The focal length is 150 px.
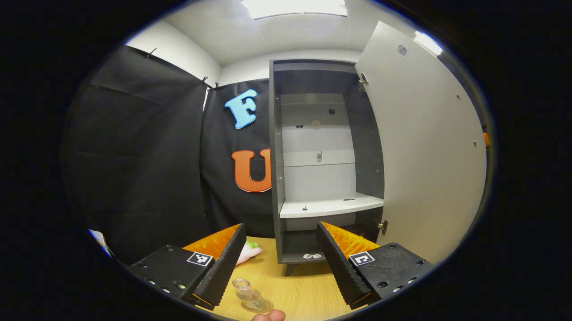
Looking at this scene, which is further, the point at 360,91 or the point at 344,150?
the point at 344,150

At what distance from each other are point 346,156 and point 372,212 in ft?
1.043

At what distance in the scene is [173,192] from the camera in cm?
64.1

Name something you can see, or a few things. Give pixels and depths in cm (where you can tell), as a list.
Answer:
- cabinet [286, 261]: 35.7 cm
- bottle [250, 295]
- coaster [265, 309]
- wooden table [308, 289]

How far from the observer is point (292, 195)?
2.097 feet

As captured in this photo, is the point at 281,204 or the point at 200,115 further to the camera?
the point at 200,115

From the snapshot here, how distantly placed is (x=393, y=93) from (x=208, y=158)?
103.5 cm

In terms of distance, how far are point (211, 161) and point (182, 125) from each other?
1.130 feet

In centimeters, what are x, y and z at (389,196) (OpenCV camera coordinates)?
(31.4, 12.1, 32.9)

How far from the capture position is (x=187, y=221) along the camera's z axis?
26.52 inches

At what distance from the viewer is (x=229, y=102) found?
948 mm

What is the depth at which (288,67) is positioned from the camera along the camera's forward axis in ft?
1.415

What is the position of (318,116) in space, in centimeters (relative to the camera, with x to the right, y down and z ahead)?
(16.9, -25.1, 65.6)

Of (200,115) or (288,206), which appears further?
(200,115)

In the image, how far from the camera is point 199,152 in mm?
859

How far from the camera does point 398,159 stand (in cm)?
29.4

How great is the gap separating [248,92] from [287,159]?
0.717 m

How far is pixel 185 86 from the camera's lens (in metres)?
0.694
